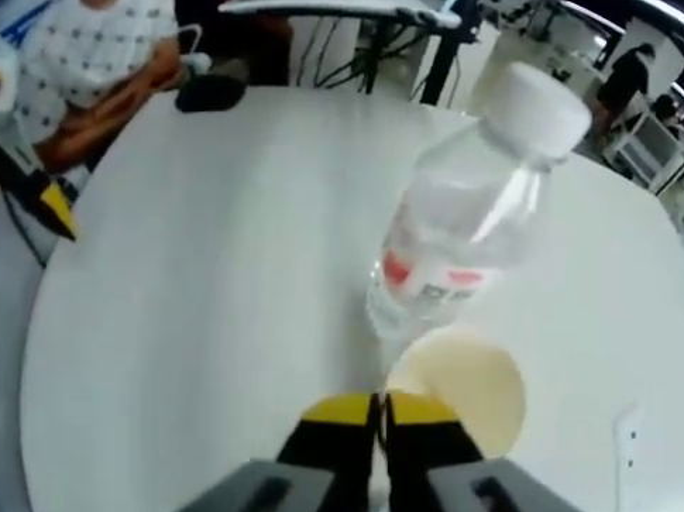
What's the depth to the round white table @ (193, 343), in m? 0.179 meters
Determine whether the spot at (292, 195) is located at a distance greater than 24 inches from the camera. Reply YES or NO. NO
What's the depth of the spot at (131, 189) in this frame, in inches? 9.5 inches
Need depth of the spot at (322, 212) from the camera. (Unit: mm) 250 millimeters
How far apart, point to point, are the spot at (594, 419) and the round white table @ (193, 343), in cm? 34.5 centimeters
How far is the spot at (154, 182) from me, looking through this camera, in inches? 9.8 inches
